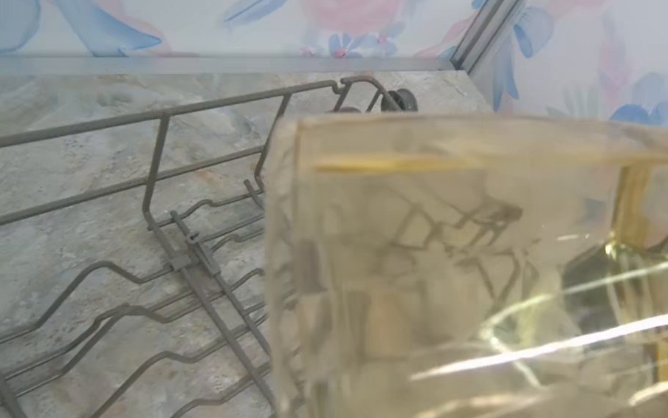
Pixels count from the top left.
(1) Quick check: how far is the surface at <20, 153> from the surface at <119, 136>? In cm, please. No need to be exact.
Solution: 6
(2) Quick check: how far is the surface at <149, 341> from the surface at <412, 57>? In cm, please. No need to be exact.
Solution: 49
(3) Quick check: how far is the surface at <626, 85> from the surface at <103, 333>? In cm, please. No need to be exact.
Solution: 58
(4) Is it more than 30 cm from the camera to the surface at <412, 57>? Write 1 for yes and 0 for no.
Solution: 1
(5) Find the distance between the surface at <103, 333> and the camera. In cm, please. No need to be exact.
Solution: 31
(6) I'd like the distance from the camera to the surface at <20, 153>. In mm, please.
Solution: 383
